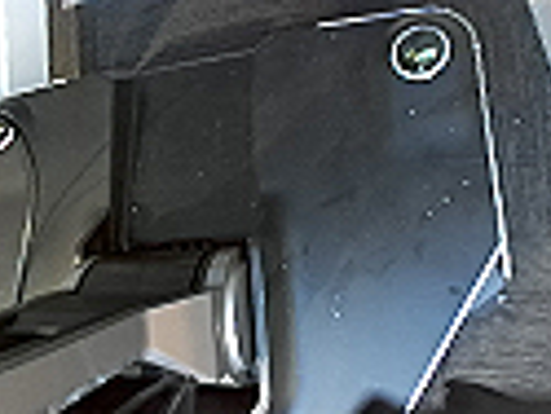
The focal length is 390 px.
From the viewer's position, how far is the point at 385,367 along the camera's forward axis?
37.3 centimetres

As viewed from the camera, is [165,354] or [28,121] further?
[28,121]

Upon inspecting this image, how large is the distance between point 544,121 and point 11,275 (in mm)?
809

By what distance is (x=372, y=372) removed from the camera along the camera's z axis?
37.5 centimetres

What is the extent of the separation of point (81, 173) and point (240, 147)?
0.208 metres

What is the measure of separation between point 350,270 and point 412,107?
17.6cm

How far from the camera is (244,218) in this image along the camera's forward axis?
448mm

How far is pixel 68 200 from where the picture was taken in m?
0.480

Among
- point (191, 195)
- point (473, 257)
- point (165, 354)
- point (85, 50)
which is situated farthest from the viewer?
point (85, 50)

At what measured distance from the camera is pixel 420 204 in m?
0.384

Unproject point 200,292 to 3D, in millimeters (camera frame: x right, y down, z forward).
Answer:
(-61, 70, 310)

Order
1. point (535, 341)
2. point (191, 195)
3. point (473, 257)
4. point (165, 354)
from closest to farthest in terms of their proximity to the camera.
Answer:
point (165, 354) → point (473, 257) → point (191, 195) → point (535, 341)

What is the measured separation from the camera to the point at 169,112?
507 mm

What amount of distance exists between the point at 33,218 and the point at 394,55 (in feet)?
1.575

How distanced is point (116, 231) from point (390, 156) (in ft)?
1.082

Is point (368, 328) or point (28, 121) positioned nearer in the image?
point (368, 328)

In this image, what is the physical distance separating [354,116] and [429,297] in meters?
0.195

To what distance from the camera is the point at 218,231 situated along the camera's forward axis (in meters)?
0.452

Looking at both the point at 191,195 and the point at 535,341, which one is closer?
the point at 191,195

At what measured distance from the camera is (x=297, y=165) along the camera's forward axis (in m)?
0.418

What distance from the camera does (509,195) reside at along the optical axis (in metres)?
0.623

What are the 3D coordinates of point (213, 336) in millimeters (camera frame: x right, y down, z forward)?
(-51, 108, 314)

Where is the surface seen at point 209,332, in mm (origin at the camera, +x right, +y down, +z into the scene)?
(-54, 102, 309)
